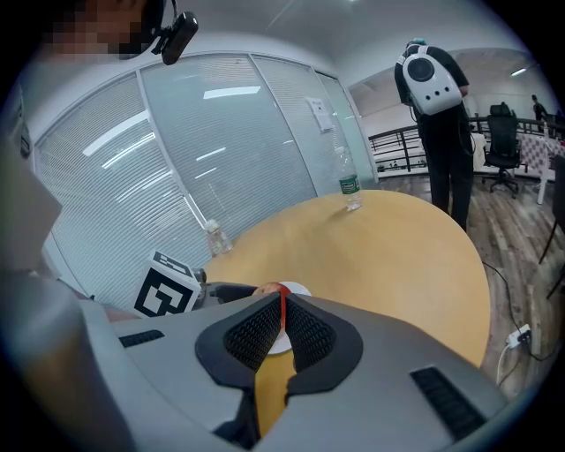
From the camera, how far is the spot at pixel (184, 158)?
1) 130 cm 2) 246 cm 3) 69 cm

3

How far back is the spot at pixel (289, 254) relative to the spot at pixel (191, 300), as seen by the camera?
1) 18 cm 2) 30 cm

2

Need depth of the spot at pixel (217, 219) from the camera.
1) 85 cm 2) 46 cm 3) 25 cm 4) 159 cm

1

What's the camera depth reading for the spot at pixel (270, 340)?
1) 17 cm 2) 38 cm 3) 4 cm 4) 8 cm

4

